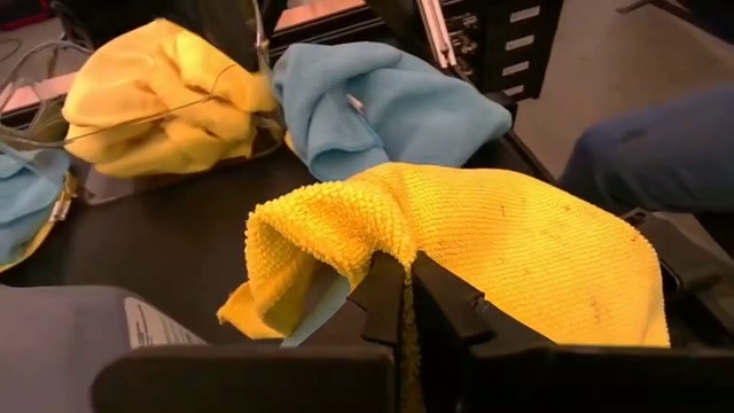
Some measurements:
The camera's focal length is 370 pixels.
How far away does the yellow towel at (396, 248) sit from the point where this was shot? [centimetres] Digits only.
10

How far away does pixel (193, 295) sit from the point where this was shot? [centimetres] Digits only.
30

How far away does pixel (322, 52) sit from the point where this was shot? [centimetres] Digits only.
33

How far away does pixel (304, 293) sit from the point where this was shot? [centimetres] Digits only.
14

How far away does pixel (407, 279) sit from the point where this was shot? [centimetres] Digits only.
9

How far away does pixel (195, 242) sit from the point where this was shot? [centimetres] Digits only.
33

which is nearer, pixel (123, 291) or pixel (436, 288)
pixel (436, 288)

